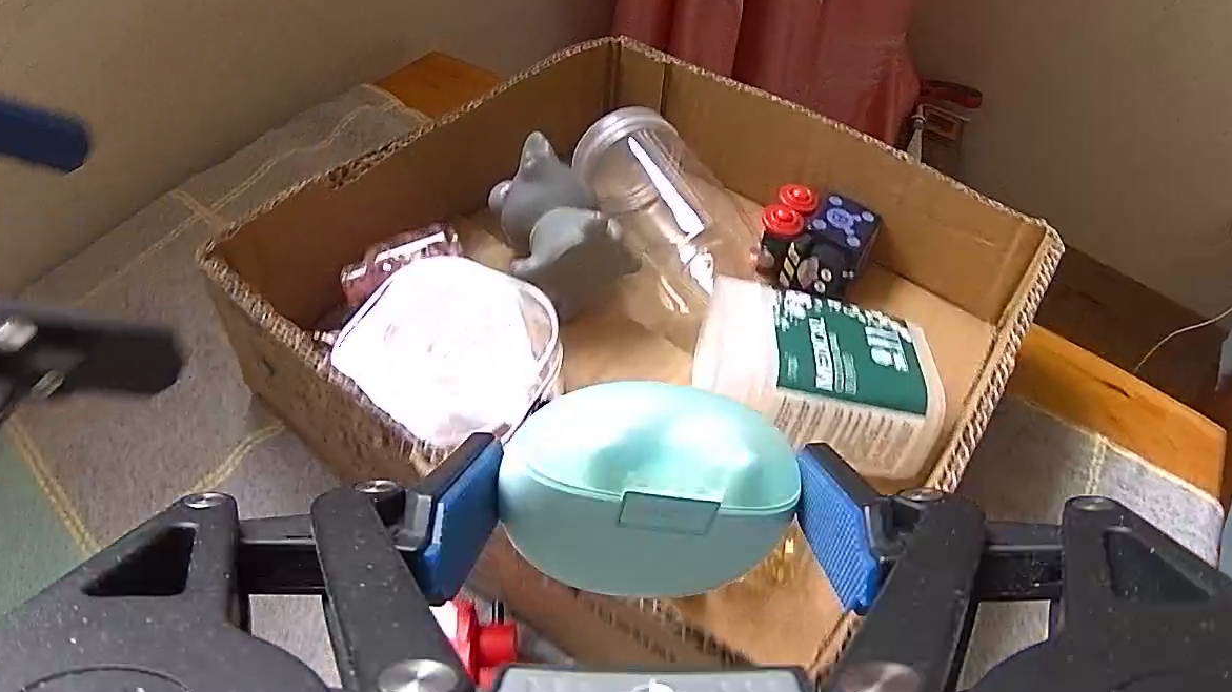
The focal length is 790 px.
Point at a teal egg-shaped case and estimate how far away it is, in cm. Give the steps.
Location: (647, 487)
Edges: (501, 489), (800, 489)
Apparent span = 800 - 501 = 299 px
True span ≈ 4.9 cm
Distance = focal length × true span / apparent span = 790 × 4.9 / 299 = 12.9 cm
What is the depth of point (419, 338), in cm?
26.5
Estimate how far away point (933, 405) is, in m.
0.254
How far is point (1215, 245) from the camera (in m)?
1.080
